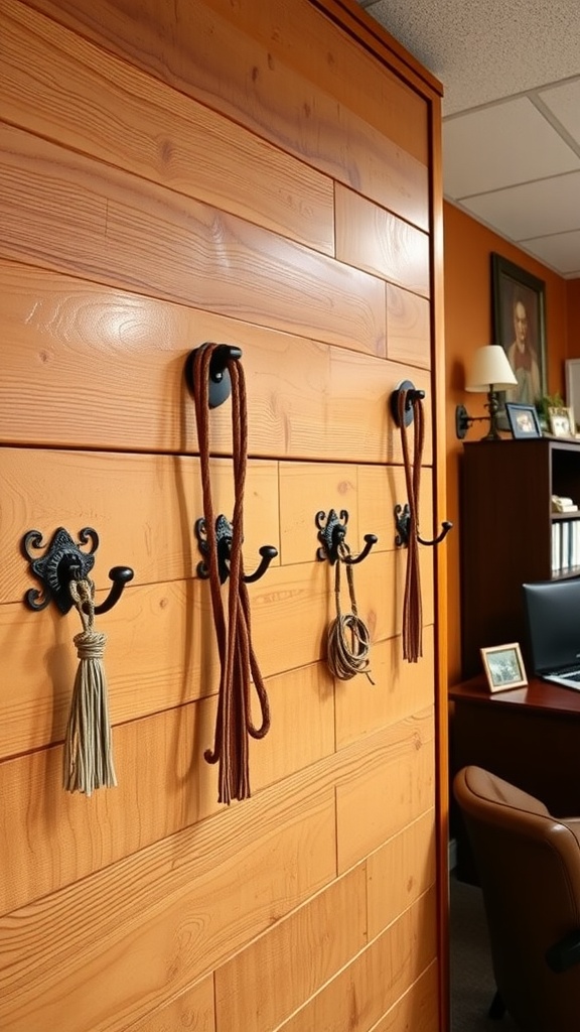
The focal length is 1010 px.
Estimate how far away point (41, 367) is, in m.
1.013
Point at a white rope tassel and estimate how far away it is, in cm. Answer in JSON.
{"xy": [88, 705], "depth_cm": 99.9}
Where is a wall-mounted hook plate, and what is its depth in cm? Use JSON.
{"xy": [57, 565], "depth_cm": 101.9}
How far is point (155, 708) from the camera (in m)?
1.118
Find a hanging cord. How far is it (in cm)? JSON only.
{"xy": [238, 598], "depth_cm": 115.0}
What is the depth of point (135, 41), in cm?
110.4
